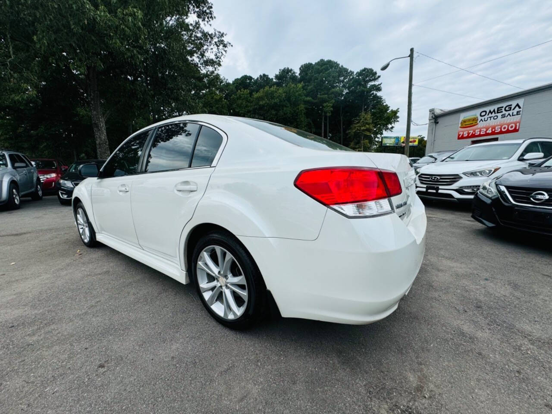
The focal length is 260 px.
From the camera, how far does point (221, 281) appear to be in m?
1.79

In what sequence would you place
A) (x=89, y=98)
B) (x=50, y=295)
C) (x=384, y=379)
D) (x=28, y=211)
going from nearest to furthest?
(x=384, y=379), (x=50, y=295), (x=28, y=211), (x=89, y=98)

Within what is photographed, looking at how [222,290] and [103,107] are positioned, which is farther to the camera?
[103,107]

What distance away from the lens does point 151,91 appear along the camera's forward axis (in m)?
11.8

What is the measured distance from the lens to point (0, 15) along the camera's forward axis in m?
7.48

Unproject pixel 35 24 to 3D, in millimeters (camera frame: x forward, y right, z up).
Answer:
(7562, -7011, 5313)

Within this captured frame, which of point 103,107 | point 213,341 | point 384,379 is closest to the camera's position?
point 384,379

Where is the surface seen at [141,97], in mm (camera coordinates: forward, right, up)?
(11836, -6131, 4989)

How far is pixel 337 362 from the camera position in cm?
150

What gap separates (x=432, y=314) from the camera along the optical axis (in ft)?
6.39

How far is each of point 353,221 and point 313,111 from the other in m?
49.4

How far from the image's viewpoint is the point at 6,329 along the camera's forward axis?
5.95ft

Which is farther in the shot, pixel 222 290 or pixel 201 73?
pixel 201 73

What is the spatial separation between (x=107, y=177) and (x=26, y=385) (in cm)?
201

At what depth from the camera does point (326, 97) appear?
4519 centimetres

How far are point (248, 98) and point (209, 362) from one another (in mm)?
37199

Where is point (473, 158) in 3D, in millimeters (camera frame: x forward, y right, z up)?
(6148, 4688, 1150)

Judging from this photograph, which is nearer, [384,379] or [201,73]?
[384,379]

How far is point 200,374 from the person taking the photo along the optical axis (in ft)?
4.68

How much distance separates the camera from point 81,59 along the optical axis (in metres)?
8.25

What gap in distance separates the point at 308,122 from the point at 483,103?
29.8 metres

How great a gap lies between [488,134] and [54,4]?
21344 millimetres

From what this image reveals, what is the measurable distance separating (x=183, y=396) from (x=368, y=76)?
56063mm
